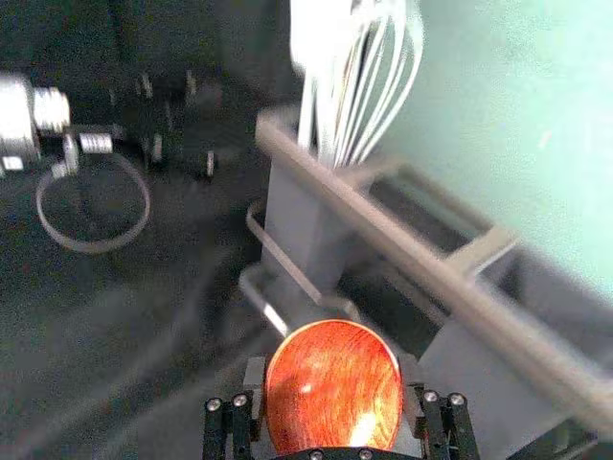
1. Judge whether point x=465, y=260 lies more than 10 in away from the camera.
Nope.
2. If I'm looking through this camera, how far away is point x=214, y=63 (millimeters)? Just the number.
763
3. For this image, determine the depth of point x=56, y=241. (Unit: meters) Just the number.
0.341
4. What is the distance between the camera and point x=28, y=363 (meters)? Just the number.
0.258
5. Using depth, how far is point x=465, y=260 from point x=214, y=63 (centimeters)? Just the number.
73.7
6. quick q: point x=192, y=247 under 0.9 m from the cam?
Yep.
